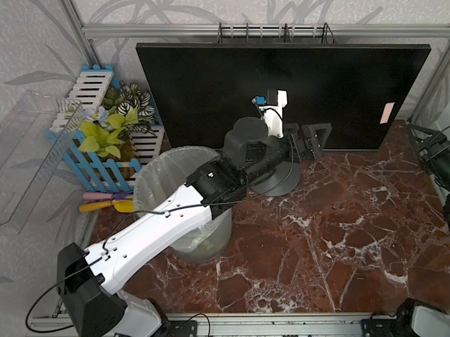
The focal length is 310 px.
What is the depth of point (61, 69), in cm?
90.2
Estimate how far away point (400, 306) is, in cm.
69.5
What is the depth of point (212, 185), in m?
0.502
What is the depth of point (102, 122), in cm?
85.1
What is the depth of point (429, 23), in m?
0.973
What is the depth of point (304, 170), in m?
1.078
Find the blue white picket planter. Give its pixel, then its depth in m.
(89, 90), 0.938 m
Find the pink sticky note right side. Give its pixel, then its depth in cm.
(384, 118), 79.6 cm
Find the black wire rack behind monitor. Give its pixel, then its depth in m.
(225, 31), 0.958 m
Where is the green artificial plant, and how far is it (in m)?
(123, 105), 0.869 m
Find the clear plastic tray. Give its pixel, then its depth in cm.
(1, 186), 69.3 cm
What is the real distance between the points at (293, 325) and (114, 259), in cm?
55.3
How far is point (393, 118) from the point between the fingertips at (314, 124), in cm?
28.0
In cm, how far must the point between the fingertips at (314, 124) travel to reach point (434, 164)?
28.0
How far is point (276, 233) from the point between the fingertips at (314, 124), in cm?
42.6
